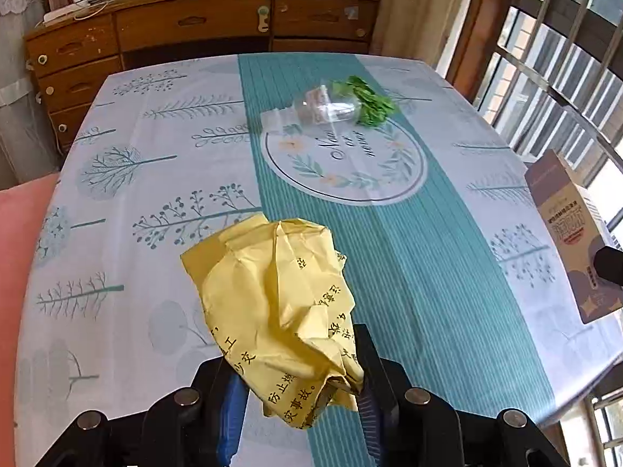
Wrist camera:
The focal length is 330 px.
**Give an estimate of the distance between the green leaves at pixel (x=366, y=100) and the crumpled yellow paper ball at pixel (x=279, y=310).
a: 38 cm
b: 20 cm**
a

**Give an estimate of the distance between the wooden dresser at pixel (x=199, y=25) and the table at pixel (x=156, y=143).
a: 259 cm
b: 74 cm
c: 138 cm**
b

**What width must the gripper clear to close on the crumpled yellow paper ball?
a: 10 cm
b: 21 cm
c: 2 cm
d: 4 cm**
d

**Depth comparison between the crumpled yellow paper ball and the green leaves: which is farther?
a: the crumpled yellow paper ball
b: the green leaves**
b

